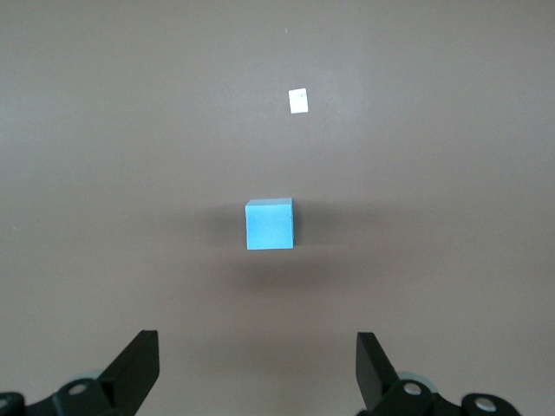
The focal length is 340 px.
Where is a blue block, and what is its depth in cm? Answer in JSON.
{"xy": [269, 216], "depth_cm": 43.7}
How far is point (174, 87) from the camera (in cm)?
47.4
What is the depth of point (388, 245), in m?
0.504
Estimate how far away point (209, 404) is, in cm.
57.7
